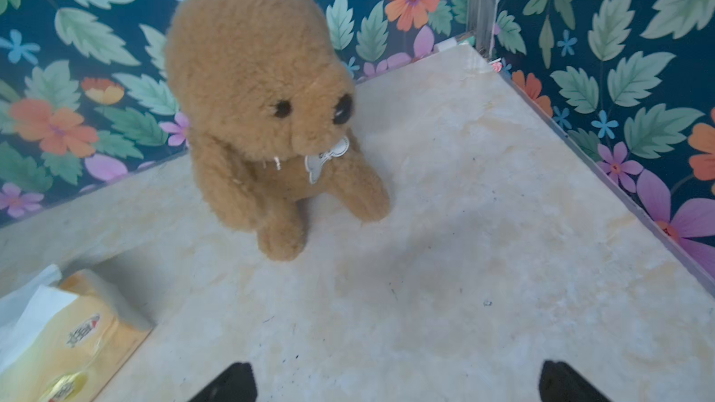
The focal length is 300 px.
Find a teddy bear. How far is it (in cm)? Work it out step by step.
Position in the image: (262, 97)
Edges: (188, 135), (354, 84)
Size in pixels = √((354 - 188)² + (135 - 84)²) = 174 px
Physical size ≈ 11.5 cm
Distance = focal length · physical size / size in pixels = 300 · 11.5 / 174 = 19.8 cm
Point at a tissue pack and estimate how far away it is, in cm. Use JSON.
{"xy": [53, 355], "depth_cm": 26.1}
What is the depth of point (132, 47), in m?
0.366
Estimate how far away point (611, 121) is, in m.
0.341
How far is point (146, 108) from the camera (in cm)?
41.6
